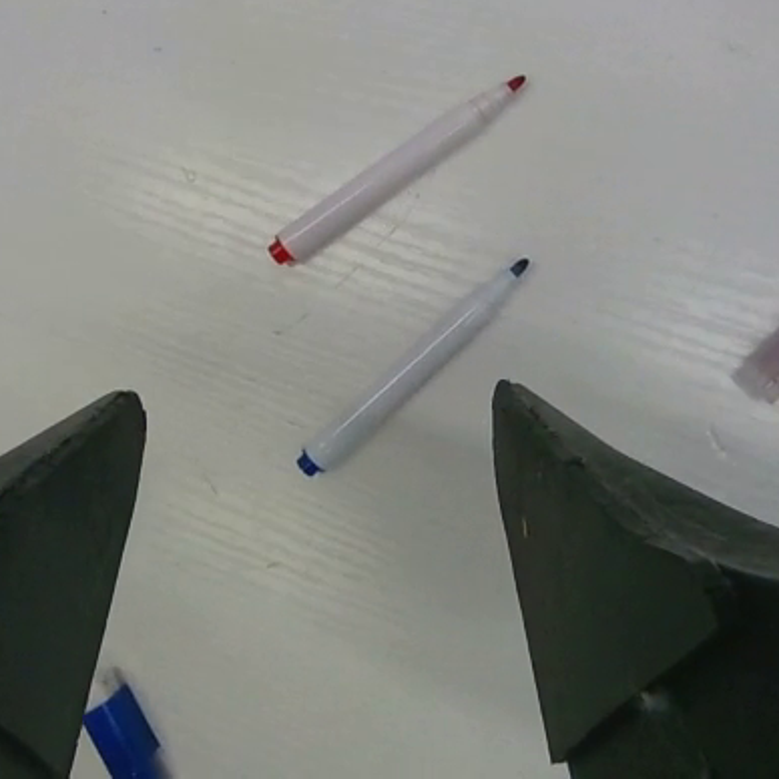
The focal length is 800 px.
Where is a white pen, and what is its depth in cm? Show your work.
Position in the image: (470, 316)
Edge pixels: (306, 470), (529, 261)
Size in the image = sqrt((529 - 306)^2 + (470 - 261)^2) = 306 px
Real size: about 8.9 cm
Distance = focal length * real size / size in the image = 800 * 8.9 / 306 = 23.3 cm
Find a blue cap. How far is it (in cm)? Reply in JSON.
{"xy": [123, 737], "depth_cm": 24.0}
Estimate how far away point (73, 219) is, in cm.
25.6
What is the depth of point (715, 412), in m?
0.209
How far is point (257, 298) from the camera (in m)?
0.241
